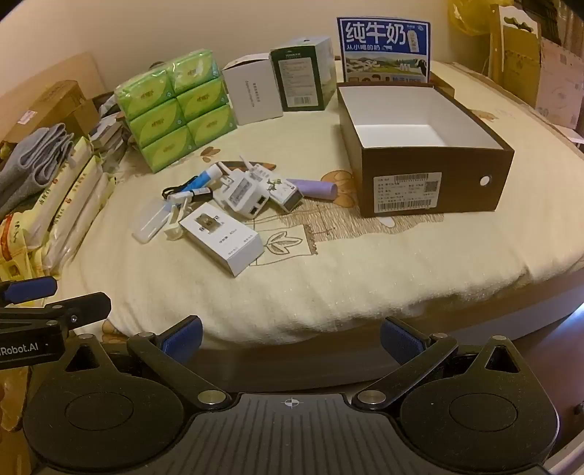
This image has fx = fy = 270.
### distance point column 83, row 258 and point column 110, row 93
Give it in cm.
Approximately 112 centimetres.

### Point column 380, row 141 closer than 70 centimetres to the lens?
Yes.

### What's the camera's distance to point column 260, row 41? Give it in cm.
Approximately 105 centimetres.

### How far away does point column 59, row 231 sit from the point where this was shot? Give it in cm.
Approximately 44 centimetres.

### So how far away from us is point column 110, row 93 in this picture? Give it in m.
Approximately 1.01 metres.

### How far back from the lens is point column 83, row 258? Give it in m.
Approximately 0.46 metres.

